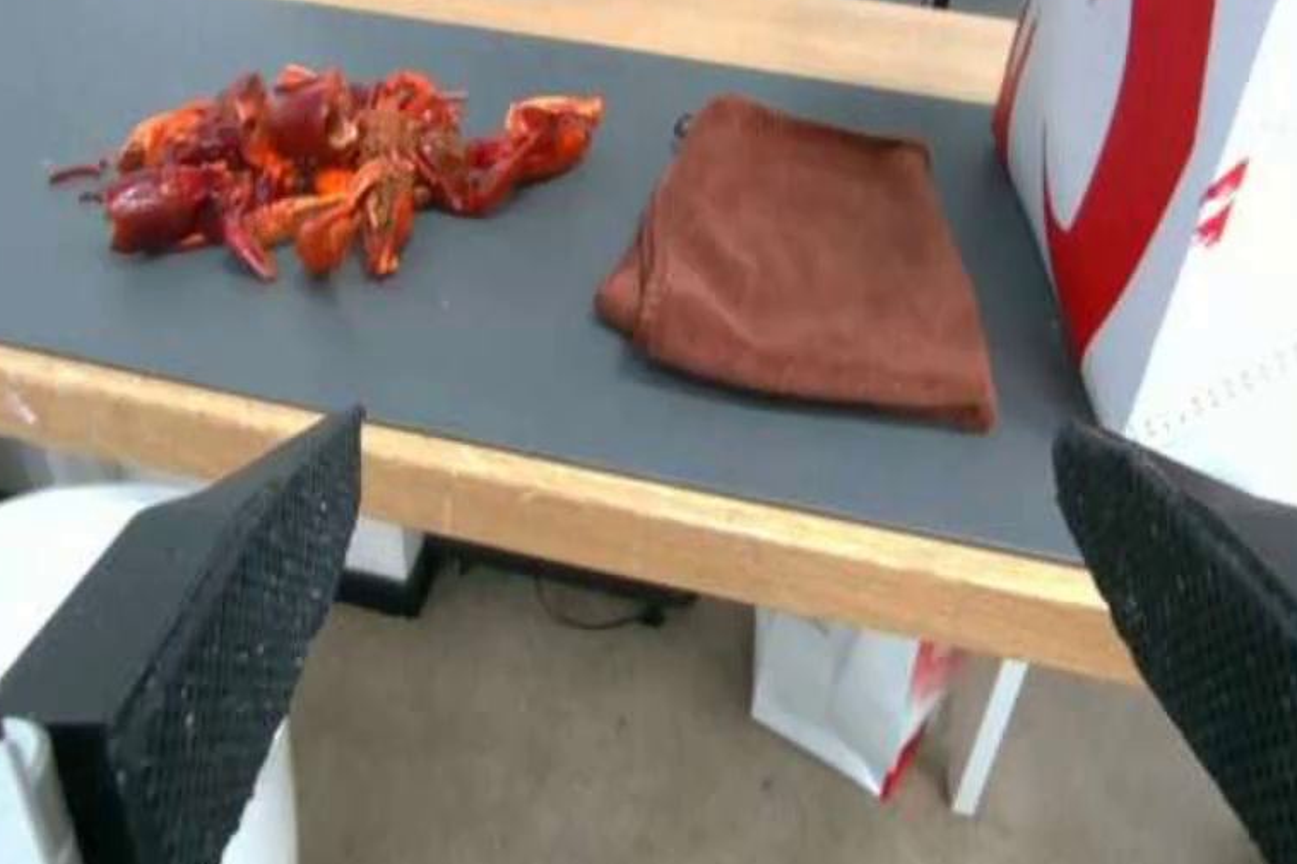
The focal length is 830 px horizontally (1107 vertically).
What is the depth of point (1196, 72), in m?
0.253
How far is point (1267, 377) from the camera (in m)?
0.252
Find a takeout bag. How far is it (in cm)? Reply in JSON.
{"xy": [852, 693], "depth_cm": 105.1}
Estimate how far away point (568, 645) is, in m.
1.213
